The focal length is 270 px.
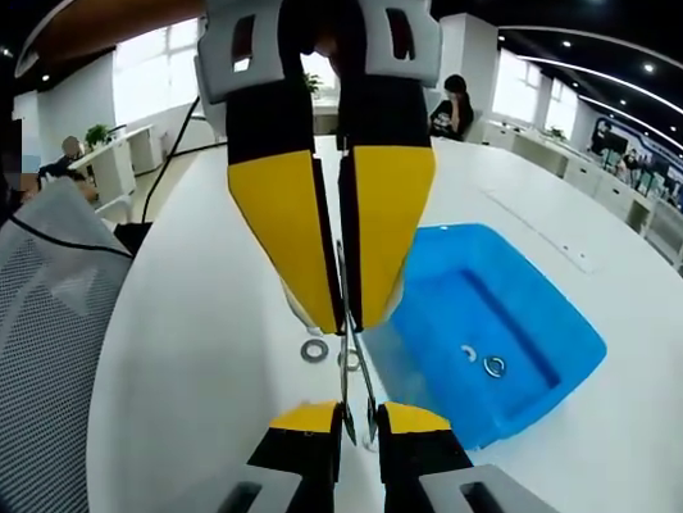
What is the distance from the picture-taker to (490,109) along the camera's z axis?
3.663 m

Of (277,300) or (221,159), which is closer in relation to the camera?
(277,300)

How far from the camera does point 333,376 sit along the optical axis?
165mm

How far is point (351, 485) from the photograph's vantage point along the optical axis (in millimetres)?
106

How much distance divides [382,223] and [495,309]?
7.90 inches

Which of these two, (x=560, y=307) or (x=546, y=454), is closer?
(x=546, y=454)

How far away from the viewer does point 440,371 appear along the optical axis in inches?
5.45

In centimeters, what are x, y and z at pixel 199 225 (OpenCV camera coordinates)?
(-19.2, -4.6, 33.1)

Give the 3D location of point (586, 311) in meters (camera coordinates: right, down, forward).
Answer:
(0.276, 0.055, 0.210)

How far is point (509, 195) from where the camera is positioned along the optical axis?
1.533 feet

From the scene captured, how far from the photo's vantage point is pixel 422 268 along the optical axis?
0.780 ft

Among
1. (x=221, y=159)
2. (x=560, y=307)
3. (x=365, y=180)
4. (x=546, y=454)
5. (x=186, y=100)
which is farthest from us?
(x=186, y=100)

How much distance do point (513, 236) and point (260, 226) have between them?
375 mm

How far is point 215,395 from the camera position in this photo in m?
0.147

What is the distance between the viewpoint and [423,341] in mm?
155

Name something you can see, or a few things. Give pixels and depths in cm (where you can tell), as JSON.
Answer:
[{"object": "tweezers", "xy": [346, 381]}, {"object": "blue container", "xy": [515, 307], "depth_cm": 19.8}]

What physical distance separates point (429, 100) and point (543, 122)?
6.442 m

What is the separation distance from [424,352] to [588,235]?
0.493m
